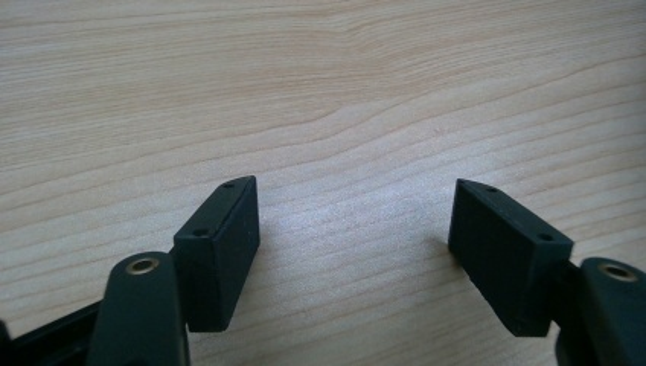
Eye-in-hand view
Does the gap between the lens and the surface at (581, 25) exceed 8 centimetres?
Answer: yes
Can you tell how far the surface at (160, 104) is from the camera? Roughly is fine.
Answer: ~14 centimetres
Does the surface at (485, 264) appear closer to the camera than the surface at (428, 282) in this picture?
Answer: yes
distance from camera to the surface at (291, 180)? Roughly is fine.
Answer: ~12 centimetres
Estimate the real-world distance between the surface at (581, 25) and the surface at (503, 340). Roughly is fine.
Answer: ~17 centimetres
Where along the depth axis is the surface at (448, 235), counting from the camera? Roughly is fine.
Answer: ~11 centimetres
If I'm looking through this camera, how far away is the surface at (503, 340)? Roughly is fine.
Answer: ~9 centimetres
